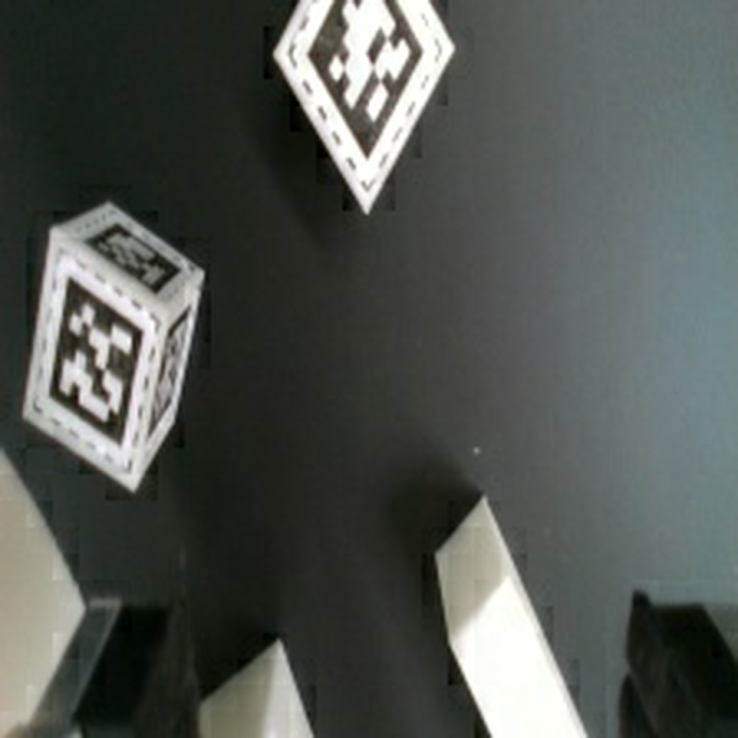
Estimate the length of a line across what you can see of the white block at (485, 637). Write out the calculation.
Actual span ≈ 2.4 cm
Edges: (453, 651), (535, 616)
Span in pixels = √((535 − 453)² + (651 − 616)²) = 89 px
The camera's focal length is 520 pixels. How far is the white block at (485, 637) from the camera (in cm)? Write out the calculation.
Depth = focal length × actual span ÷ span in pixels = 520 × 2.4 ÷ 89 = 14.0 cm
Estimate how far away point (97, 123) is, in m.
0.155
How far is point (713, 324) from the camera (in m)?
0.168
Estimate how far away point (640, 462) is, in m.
0.175
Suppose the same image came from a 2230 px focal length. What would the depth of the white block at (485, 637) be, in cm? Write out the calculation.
Depth = focal length × actual span ÷ span in pixels = 2230 × 2.4 ÷ 89 = 60.1 cm
